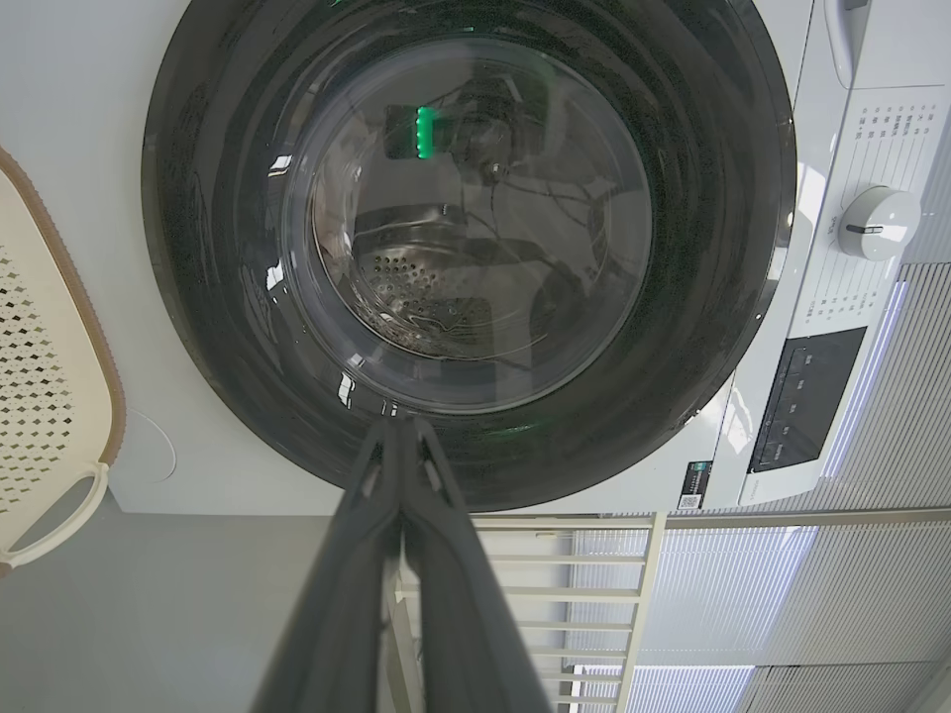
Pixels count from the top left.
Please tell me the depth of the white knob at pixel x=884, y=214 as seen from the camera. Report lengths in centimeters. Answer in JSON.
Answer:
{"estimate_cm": 30.7}
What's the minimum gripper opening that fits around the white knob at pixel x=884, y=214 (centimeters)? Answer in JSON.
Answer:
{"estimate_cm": 4.9}
